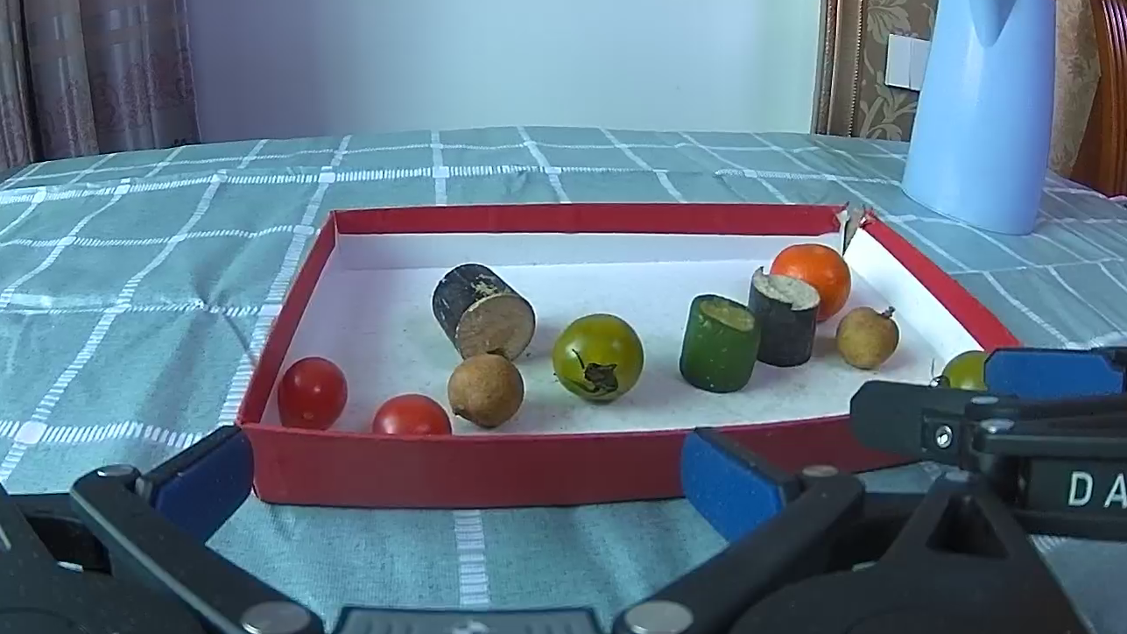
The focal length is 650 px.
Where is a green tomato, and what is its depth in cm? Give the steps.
Pixel: (596, 356)
Edge pixels: (567, 326), (629, 389)
Apparent size = √((629 − 567)² + (389 − 326)²) = 88 px
Physical size ≈ 3.3 cm
Depth = focal length × physical size ÷ apparent size = 650 × 3.3 ÷ 88 = 24.4 cm
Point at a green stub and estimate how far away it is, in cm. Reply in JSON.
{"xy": [722, 333], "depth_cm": 24.2}
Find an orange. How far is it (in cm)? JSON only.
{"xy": [820, 266], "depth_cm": 28.6}
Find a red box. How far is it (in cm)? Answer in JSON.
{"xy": [357, 309], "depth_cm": 31.4}
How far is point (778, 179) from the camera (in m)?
0.517
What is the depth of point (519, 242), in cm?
35.3
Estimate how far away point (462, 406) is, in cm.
22.6
